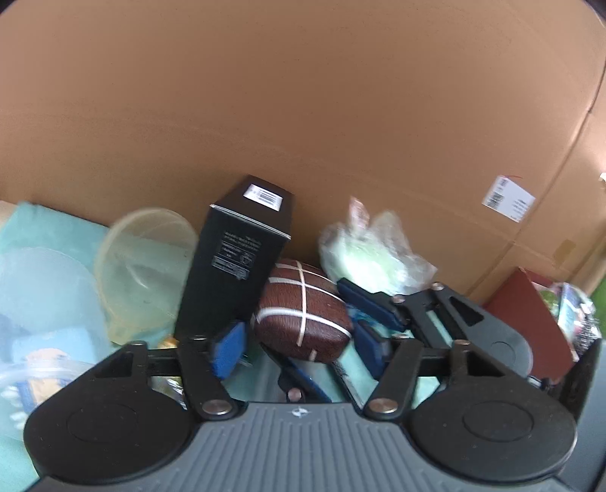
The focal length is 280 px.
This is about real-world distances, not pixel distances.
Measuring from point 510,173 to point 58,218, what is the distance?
517 millimetres

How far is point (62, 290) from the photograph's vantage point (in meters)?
0.175

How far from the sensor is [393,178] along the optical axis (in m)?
0.246

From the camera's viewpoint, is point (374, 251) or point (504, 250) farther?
point (504, 250)

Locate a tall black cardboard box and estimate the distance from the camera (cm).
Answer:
(238, 261), 16.1 cm

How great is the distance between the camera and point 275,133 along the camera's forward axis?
0.219m

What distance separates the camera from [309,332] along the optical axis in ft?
0.490

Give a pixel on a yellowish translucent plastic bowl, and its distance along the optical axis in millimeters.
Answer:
(143, 265), 224 millimeters

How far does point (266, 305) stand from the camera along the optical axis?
6.29 inches

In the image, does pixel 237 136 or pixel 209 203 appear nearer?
pixel 237 136

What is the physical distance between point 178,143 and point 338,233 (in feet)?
0.542

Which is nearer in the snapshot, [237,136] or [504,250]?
[237,136]

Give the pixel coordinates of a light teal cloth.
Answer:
(45, 227)

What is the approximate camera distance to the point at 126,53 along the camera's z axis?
16.4 centimetres

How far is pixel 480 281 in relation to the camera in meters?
0.349

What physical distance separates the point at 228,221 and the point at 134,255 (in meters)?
0.127

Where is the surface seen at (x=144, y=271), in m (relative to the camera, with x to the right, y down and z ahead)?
(-0.135, 0.010, 0.224)

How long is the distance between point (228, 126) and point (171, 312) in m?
0.162

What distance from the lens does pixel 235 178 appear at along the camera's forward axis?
0.242m

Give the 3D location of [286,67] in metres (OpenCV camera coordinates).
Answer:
(-0.008, -0.153, 0.186)
